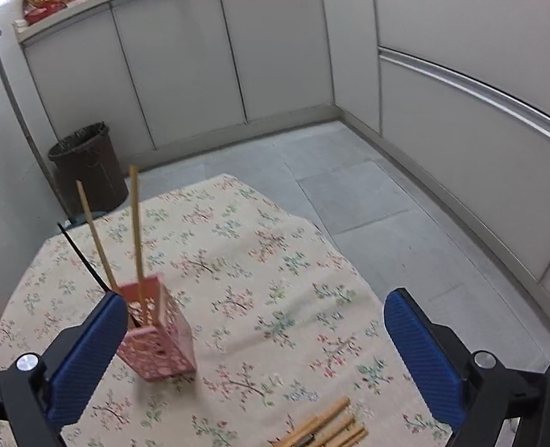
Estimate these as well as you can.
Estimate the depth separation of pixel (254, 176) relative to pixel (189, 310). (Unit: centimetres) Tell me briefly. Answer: Roughly 73.7 cm.
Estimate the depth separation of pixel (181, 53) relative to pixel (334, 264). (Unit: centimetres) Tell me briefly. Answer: Roughly 61.3 cm.
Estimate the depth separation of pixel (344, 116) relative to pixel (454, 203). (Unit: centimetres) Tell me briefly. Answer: Roughly 54.8 cm.
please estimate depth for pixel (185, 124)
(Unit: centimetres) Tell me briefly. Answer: The depth is 123.2 cm.
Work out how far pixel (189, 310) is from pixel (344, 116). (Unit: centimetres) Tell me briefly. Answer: They're about 117.5 cm apart.
